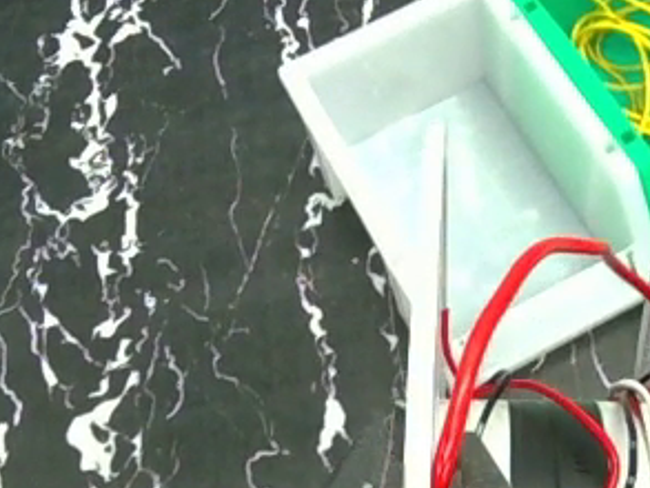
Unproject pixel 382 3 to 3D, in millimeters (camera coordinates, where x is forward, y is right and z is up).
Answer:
(601, 37, 146)

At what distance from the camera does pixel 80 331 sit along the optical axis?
1.762 feet

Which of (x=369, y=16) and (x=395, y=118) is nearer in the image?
(x=395, y=118)

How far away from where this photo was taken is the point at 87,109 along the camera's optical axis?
0.60 m

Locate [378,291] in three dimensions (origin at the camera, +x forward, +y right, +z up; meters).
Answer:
(0.514, 0.030, -0.026)

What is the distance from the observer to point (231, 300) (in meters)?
0.53

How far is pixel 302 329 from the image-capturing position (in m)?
0.51

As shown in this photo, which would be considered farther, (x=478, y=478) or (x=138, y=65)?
(x=138, y=65)

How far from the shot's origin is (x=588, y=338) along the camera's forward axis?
18.85 inches

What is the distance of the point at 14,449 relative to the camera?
20.22 inches

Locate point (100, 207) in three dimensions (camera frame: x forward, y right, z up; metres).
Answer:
(0.571, -0.126, 0.019)

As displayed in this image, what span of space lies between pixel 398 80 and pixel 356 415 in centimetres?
18.1

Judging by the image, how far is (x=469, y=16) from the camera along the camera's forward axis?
0.51m

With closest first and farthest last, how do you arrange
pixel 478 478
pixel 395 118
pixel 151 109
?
1. pixel 478 478
2. pixel 395 118
3. pixel 151 109

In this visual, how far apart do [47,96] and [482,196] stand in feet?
0.90

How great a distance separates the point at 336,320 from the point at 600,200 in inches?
5.92

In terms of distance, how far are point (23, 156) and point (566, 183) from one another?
319 millimetres

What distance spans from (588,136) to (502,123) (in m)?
0.10

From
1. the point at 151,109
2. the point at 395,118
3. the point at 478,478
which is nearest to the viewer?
the point at 478,478

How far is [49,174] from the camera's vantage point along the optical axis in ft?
1.93

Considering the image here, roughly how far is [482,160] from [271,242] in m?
0.12

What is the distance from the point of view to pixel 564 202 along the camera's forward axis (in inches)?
20.20
